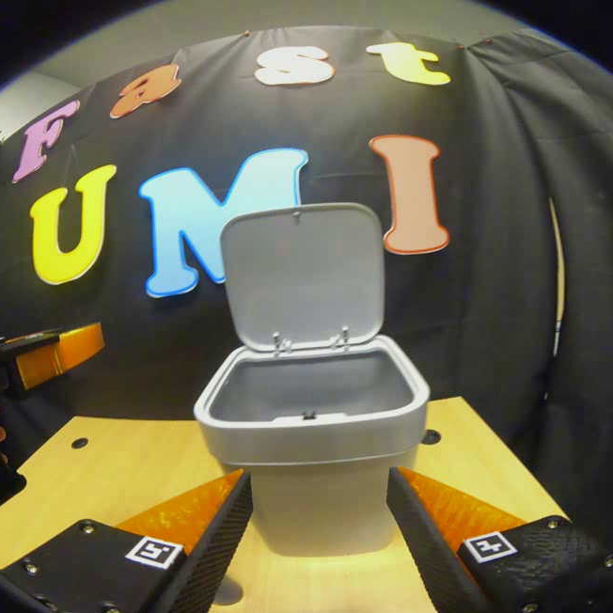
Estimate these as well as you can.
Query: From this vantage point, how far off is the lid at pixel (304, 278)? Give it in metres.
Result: Roughly 0.35m.
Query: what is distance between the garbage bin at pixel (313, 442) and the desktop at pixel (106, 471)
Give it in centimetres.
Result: Roughly 57cm.
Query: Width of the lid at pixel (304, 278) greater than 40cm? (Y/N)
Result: N.
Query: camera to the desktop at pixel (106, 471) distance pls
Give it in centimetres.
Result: Roughly 49cm.
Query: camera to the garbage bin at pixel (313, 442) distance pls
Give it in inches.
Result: Roughly 9in.
